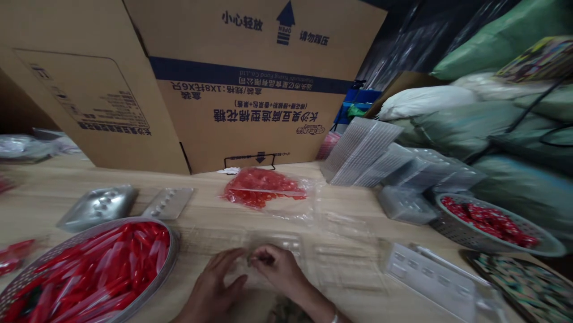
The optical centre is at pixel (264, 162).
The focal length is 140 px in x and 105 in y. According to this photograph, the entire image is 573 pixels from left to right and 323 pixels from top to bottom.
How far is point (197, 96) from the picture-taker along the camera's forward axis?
15.61 inches

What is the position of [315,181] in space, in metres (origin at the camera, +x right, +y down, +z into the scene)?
(0.219, 0.106, 0.604)

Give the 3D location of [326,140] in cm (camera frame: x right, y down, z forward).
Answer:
(33.2, -15.8, 76.2)

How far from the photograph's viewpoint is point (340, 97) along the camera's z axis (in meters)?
0.545

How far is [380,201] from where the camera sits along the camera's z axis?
0.584 m

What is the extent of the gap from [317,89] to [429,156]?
0.524 m

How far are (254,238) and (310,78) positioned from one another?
2.176 feet

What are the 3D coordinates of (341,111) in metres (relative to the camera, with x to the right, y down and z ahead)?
(0.813, -0.701, 1.488)

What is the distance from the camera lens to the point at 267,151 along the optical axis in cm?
65.1

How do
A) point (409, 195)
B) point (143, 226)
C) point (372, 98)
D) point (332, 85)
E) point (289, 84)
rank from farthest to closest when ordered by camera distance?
1. point (372, 98)
2. point (409, 195)
3. point (332, 85)
4. point (289, 84)
5. point (143, 226)

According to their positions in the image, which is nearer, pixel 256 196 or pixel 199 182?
pixel 256 196

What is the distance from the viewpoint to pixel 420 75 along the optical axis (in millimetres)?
1168

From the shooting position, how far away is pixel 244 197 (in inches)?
19.17

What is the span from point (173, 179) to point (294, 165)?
56.9 centimetres

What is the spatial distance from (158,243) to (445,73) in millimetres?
1786

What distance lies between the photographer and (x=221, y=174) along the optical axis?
0.634 metres

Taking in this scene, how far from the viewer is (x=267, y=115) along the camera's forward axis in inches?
20.36

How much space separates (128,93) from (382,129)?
744mm

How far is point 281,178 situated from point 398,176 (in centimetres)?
48.0

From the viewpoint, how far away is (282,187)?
55.7cm

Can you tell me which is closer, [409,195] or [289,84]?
[289,84]

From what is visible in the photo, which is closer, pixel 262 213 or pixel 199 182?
pixel 262 213

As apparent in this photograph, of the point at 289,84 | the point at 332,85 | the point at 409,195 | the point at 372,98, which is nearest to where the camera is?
the point at 289,84
